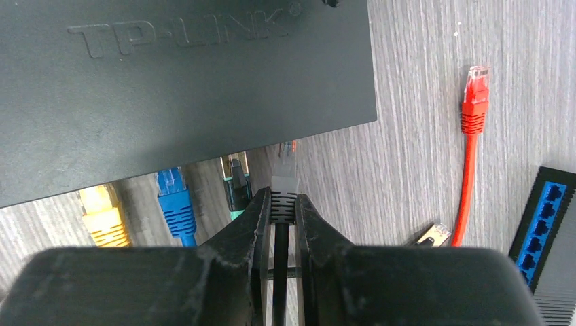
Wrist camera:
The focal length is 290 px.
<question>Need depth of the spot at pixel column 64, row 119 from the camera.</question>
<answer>Close to 4.0 inches.</answer>
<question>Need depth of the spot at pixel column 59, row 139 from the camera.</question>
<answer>Close to 4.0 inches.</answer>
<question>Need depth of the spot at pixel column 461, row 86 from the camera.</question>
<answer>Close to 7.6 inches.</answer>
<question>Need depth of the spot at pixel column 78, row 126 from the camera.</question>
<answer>Close to 4.1 inches.</answer>
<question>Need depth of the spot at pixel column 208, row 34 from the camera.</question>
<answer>Close to 4.4 inches.</answer>
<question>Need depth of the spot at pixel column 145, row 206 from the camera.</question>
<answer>Close to 5.5 inches.</answer>
